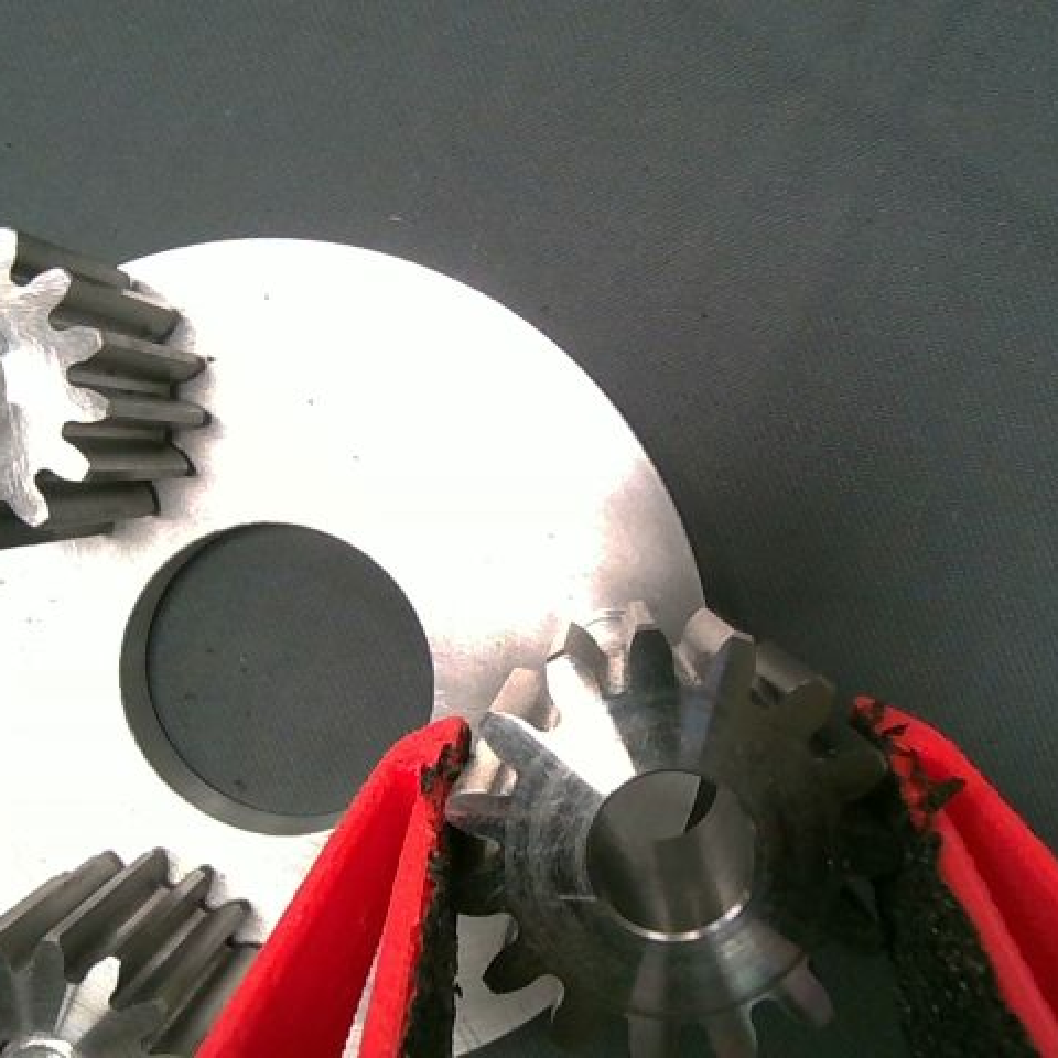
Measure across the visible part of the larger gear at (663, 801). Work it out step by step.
Actual span ≈ 3.9 cm
Endpoints: (615, 1015), (707, 611)
Span in the image = √((707 − 615)² + (1015 − 611)²) = 414 px
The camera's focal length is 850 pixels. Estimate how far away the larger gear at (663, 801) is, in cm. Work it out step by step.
Distance = focal length × actual span ÷ span in the image = 850 × 3.9 ÷ 414 = 8.0 cm
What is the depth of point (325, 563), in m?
0.135
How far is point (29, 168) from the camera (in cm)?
13.4
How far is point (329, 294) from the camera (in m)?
0.128
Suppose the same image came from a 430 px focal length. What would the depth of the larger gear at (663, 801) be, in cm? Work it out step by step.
Distance = focal length × actual span ÷ span in the image = 430 × 3.9 ÷ 414 = 4.1 cm
